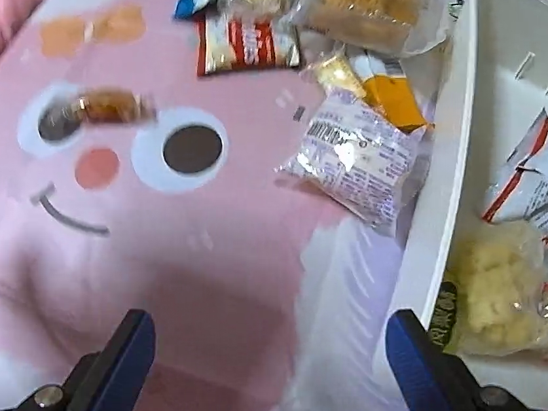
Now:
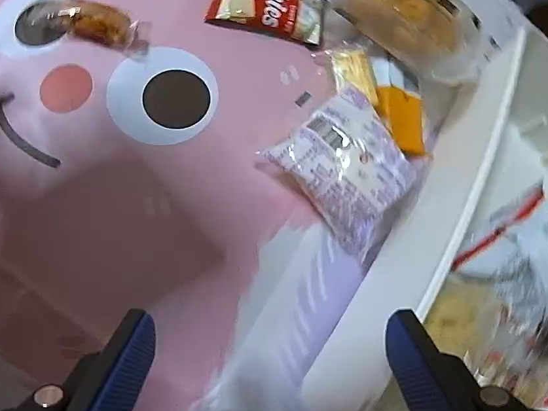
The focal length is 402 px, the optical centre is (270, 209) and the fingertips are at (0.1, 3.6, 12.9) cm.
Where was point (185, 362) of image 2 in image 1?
[261, 372]
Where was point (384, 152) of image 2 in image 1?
[380, 133]
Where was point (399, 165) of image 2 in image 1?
[397, 140]
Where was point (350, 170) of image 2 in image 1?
[355, 158]
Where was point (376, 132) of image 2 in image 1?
[369, 118]
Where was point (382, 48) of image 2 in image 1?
[357, 46]
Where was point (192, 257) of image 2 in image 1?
[243, 277]
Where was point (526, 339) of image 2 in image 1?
out of view
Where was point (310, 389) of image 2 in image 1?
[380, 369]
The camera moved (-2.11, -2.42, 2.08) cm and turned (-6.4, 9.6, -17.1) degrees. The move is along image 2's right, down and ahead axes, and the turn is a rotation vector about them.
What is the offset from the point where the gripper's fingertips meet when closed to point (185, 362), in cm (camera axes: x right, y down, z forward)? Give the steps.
Same point in image 1: (261, 372)
Lens distortion: noticeable, but triangulation still works here
With the camera's turn undone = (261, 372) rotated by (6.4, -9.6, 17.1) degrees = (154, 306)
Disparity in y = 306 − 362 = -56 px
Pixels from centre = 306 − 209 = 97 px
Depth = (focal length × move down − pixels from centre × move ahead) / disparity = (402 × (-2.42) − 97 × 2.08) / (-56) = (-972.84 − 201.76) / (-56) = -1174.6 / (-56) = 21.0 cm
Right of the camera ≈ -4.8 cm
Down from the camera ≈ 8.6 cm
Offset = (right, down, depth) − fingertips = (-4.8, 8.6, 21.0) − (0.1, 3.6, 12.9) = (-4.9, 5.0, 8.1) cm
Is that point where the fingertips would close? no
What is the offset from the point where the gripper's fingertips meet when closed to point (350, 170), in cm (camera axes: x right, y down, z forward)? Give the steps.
Same point in image 1: (355, 158)
Lens distortion: small
With the camera's turn undone = (355, 158) rotated by (6.4, -9.6, 17.1) degrees = (306, 131)
Disparity in x = 306 − 350 = -44 px
Pixels from centre = 306 − 270 = 36 px
Depth = (focal length × move right − pixels from centre × move ahead) / disparity = (402 × (-2.11) − 36 × 2.08) / (-44) = (-848.22 − 74.88) / (-44) = -923.1 / (-44) = 21.0 cm
Right of the camera = (x − centre x) × depth / focal length = (350 − 270) × 21.0 / 402 = 4.2 cm
Down from the camera = (y − centre y) × depth / focal length = (170 − 209) × 21.0 / 402 = -2.0 cm
Offset = (right, down, depth) − fingertips = (4.2, -2.0, 21.0) − (0.1, 3.6, 12.9) = (4.1, -5.6, 8.1) cm
Is that point where the fingertips would close? no
